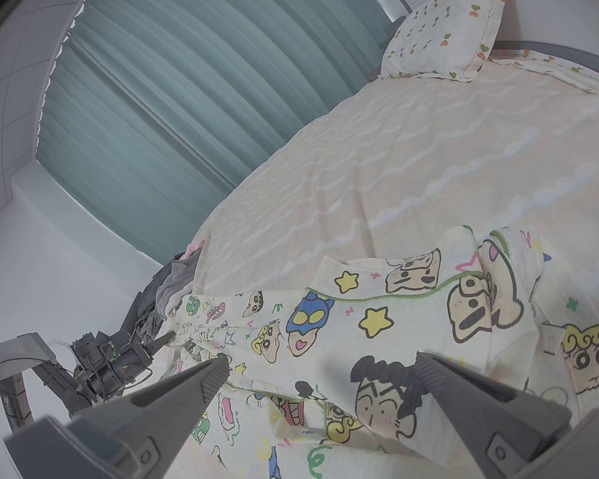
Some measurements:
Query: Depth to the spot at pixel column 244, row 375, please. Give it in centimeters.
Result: 17 cm, roughly.
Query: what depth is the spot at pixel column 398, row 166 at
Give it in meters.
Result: 0.24 m or so.
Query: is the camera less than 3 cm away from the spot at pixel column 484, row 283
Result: nope
